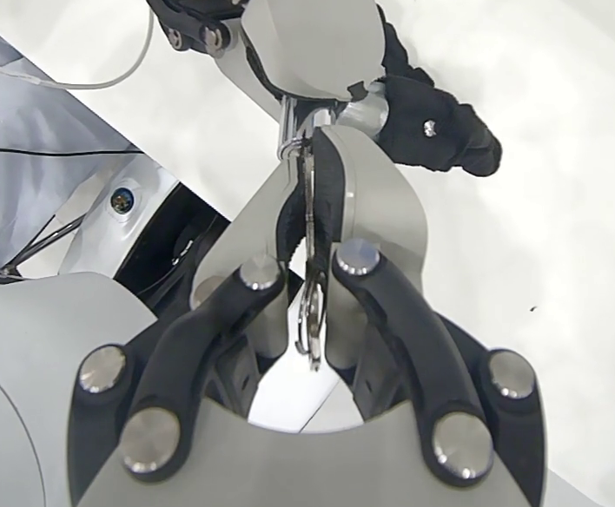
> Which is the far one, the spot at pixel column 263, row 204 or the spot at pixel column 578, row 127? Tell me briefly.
My answer is the spot at pixel column 578, row 127.
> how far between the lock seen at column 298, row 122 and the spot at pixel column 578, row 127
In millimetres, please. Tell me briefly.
The distance is about 301 millimetres.
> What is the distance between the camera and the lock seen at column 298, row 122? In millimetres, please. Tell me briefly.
132 millimetres or so.
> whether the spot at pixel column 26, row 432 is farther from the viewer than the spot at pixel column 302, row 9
Yep.
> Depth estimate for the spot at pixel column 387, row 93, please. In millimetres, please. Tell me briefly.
Approximately 144 millimetres.
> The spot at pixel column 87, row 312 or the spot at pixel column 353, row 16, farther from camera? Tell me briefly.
I'd go with the spot at pixel column 87, row 312.
